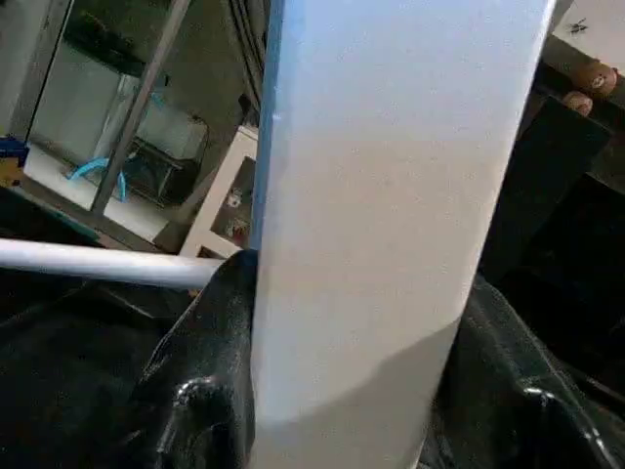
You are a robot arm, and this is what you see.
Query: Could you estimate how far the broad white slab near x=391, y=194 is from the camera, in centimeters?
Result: 7 centimeters
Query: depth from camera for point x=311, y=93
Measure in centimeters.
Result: 7 centimeters
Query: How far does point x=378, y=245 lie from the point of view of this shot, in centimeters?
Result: 7 centimeters
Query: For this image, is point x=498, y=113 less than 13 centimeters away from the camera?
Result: Yes
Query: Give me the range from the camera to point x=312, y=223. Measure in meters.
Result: 0.07 meters
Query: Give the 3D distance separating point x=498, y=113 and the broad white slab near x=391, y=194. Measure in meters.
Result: 0.02 meters
